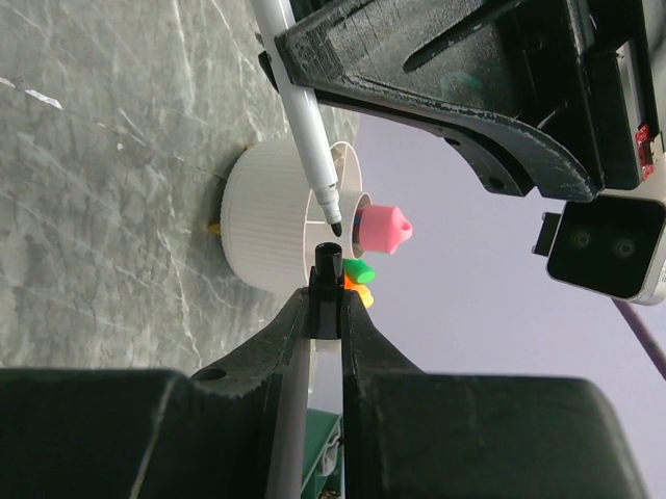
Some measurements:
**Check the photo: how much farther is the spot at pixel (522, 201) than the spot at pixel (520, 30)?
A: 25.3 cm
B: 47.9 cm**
B

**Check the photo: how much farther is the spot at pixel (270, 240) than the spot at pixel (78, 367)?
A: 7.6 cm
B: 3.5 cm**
A

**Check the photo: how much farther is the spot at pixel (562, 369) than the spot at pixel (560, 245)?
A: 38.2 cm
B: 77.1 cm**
A

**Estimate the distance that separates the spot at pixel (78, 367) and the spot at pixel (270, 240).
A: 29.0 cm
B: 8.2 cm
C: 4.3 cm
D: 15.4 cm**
D

